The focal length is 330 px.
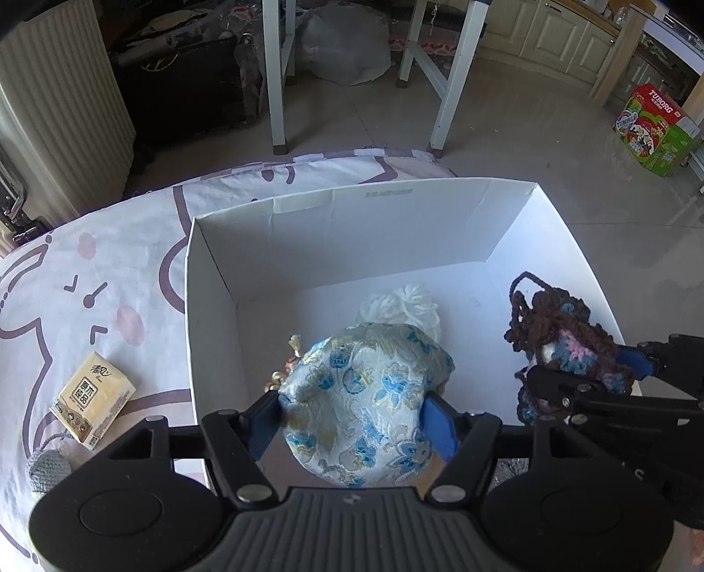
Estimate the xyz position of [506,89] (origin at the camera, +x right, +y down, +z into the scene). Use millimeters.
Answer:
(562, -839, 865)

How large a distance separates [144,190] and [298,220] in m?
0.552

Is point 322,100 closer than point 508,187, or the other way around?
point 508,187

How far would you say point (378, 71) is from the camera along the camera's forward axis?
71.8 cm

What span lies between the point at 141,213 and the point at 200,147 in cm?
40.1

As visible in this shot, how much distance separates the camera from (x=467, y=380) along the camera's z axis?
263 mm

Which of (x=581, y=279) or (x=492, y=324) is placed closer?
(x=581, y=279)

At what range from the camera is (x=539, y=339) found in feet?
0.500

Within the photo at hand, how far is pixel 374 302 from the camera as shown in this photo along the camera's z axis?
23.9 cm

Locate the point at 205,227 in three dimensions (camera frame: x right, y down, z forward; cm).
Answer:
(-8.8, -5.7, 17.9)

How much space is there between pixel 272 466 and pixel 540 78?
1730mm

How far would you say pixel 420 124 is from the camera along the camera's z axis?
687mm

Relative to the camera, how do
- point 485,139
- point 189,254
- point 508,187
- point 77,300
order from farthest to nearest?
point 485,139 > point 77,300 > point 508,187 > point 189,254

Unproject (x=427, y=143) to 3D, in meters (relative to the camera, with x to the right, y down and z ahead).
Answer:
(0.174, -0.403, 0.653)

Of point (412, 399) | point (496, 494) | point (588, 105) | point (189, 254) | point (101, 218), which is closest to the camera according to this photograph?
point (496, 494)

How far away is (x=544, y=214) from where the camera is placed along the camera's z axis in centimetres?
21.9

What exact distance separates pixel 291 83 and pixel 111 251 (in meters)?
0.743

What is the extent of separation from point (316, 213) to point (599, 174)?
102.6cm

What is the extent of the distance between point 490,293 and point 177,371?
296 mm

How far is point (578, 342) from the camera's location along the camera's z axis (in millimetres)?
137

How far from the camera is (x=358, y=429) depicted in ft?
0.435

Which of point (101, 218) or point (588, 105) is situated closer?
point (101, 218)

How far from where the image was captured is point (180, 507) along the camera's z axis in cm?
5.1
